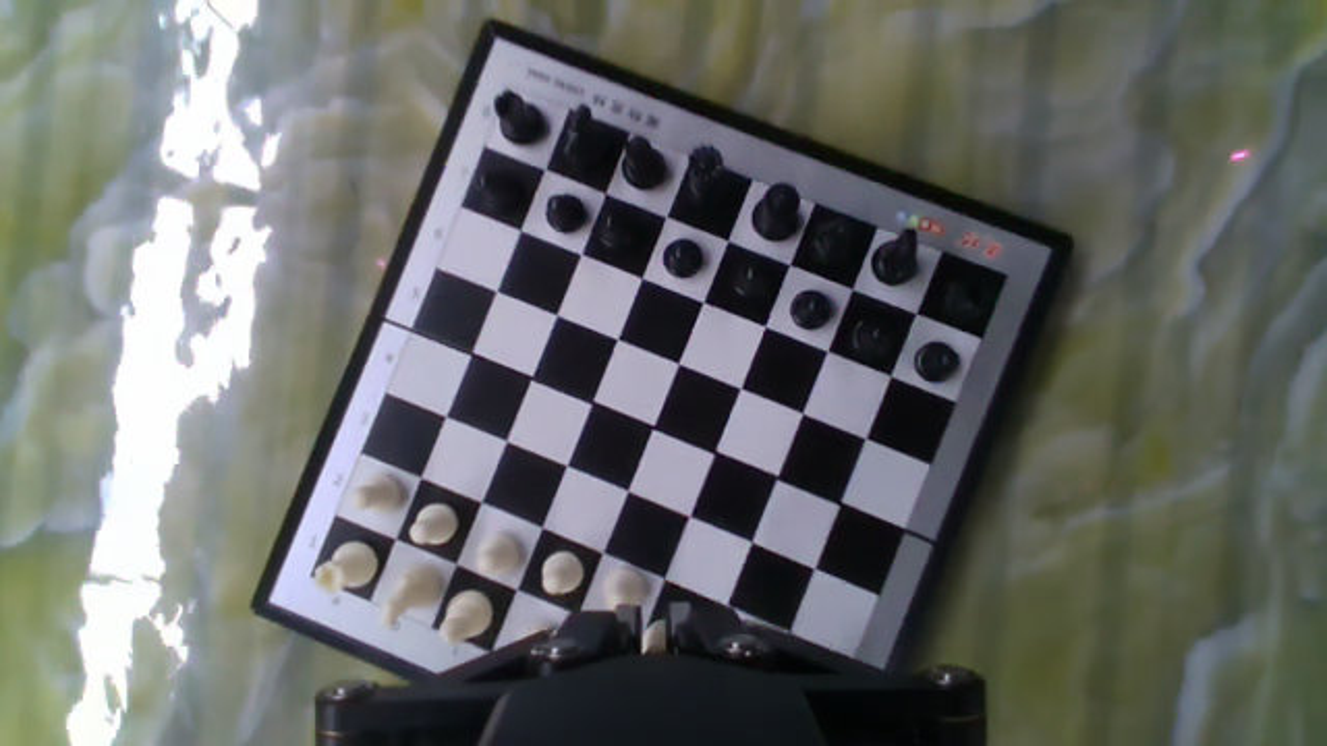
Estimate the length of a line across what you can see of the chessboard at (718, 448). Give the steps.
True size ≈ 20.7 cm
Edges: (372, 311), (948, 540)
Size in the image = √((948 - 372)² + (540 - 311)²) = 620 px
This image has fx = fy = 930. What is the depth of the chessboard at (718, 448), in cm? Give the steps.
Depth = focal length × true size / size in the image = 930 × 20.7 / 620 = 31.1 cm
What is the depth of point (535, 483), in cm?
31.2
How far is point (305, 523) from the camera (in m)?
0.317
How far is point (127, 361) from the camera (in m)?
0.339
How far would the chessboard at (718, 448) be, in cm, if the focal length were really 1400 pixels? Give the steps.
Depth = focal length × true size / size in the image = 1400 × 20.7 / 620 = 46.7 cm
